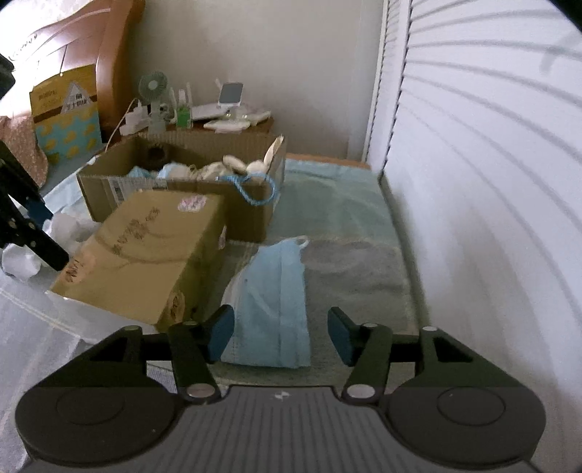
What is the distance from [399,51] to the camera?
0.316 meters

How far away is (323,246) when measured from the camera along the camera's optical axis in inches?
9.99

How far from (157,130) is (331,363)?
832 mm

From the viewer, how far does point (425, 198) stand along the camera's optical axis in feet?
0.829

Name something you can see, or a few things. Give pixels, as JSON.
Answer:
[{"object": "blue cord", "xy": [255, 189]}]

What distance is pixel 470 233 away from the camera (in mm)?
160

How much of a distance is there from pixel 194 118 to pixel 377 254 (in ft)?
2.519

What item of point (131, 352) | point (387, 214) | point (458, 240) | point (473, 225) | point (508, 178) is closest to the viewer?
point (131, 352)

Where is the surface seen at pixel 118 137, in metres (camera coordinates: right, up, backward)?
(-0.566, 0.389, -0.756)

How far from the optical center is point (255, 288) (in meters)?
0.172

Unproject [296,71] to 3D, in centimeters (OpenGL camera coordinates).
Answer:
(4.8, 59.8, -76.5)

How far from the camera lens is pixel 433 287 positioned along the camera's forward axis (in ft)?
0.689

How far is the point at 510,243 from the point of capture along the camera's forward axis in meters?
0.113

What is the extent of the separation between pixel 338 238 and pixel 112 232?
7.96 inches

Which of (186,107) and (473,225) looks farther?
(186,107)

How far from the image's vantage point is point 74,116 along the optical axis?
2.011ft

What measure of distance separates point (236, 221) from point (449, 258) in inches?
7.36

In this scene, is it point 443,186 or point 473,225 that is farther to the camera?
point 443,186
